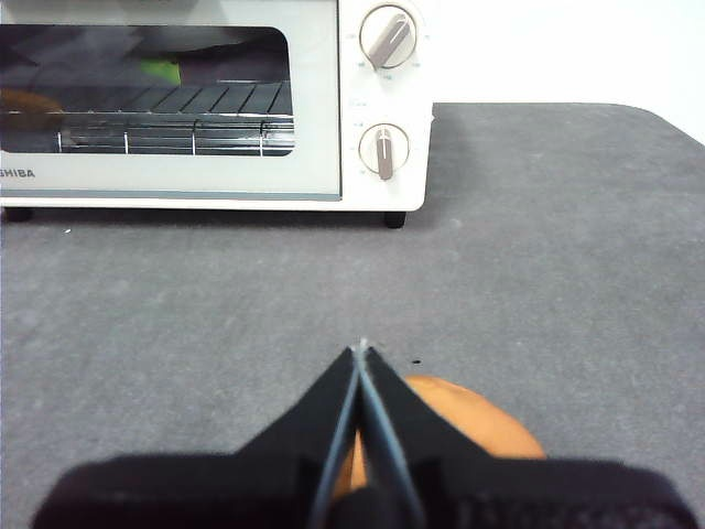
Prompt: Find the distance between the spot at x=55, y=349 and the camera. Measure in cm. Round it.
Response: roughly 30 cm

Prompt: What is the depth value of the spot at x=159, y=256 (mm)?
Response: roughly 380 mm

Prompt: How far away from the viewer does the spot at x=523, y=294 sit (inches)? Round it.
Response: roughly 14 in

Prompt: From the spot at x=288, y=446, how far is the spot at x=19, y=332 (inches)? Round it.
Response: roughly 12 in

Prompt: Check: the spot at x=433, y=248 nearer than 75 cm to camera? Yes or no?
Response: yes

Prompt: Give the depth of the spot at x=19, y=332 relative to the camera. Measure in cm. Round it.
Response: roughly 31 cm

